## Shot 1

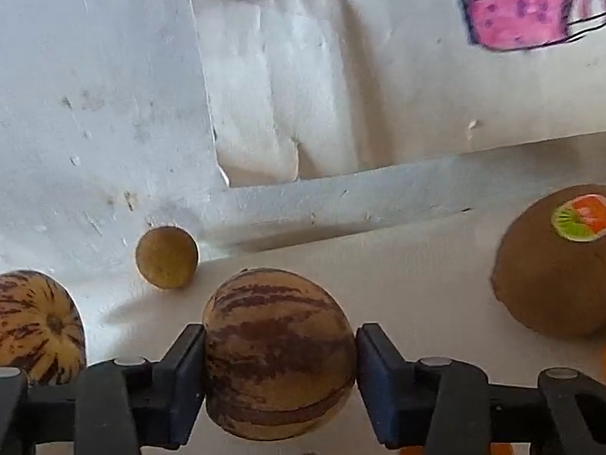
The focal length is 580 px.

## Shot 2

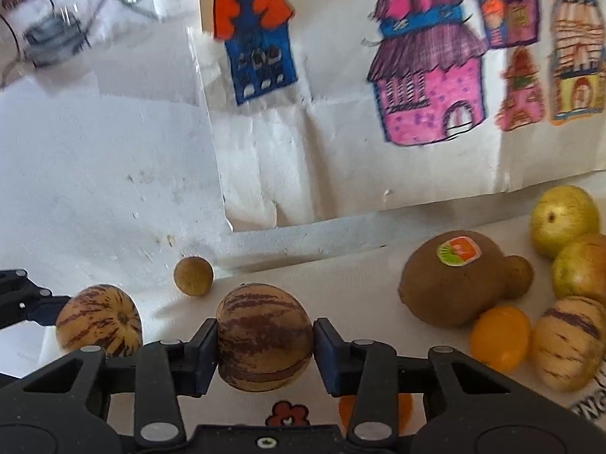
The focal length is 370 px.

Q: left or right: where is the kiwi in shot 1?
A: Right
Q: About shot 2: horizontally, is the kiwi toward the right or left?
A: Right
